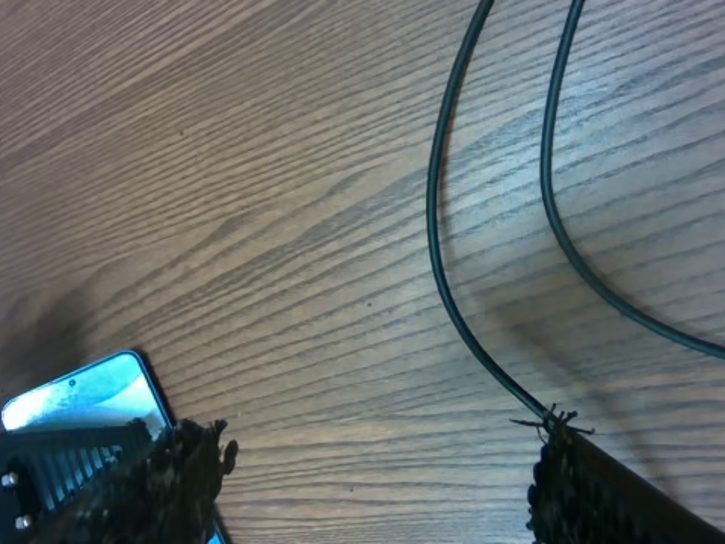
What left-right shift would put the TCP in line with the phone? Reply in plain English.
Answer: Measured sideways from the fingers, the position of the phone is 17.5 cm to the left.
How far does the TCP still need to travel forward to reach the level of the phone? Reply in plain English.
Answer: Along the gripper's pointing direction, the phone lies ahead of the fingertips by 17.1 cm.
